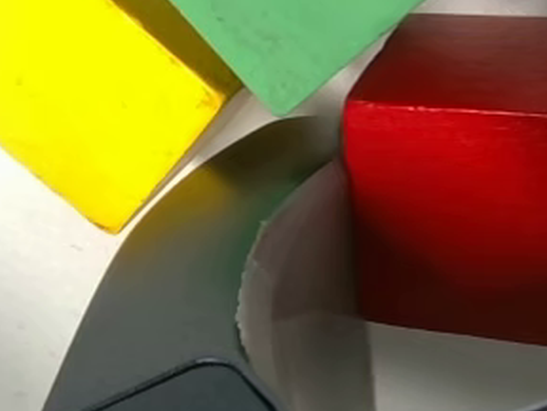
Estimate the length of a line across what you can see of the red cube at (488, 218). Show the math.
Actual size ≈ 5.5 cm
Endpoints: (485, 336), (494, 17)
Size in the image = sqrt((494 - 485)^2 + (336 - 17)^2) = 319 px
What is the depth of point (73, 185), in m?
0.129
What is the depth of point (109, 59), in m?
0.114
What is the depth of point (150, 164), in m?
0.121
